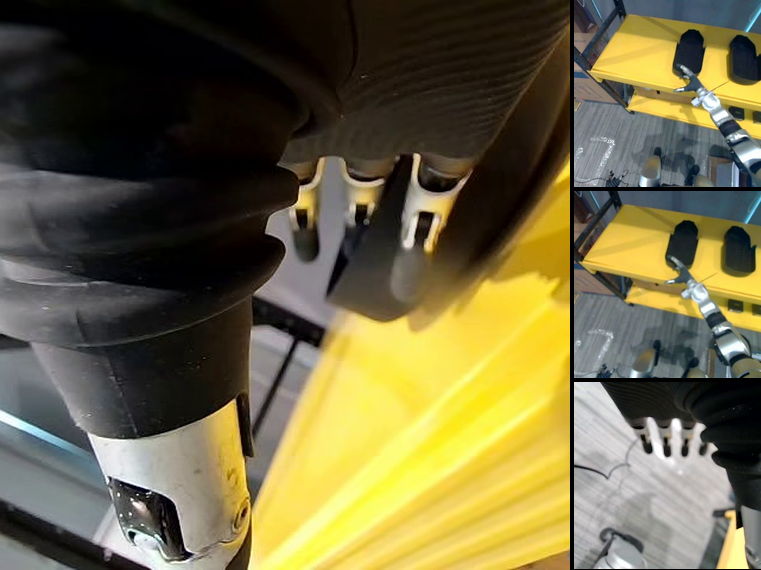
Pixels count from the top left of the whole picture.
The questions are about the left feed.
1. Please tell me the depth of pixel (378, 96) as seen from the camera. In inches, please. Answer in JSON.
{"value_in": 2.8}
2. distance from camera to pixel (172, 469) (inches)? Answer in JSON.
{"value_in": 3.2}
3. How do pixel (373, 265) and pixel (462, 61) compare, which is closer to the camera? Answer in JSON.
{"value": "pixel (462, 61)"}
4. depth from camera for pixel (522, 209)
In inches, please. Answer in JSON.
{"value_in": 5.9}
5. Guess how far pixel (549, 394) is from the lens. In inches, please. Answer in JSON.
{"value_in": 2.5}
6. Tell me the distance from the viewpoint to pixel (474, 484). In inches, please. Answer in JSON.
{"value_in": 3.7}
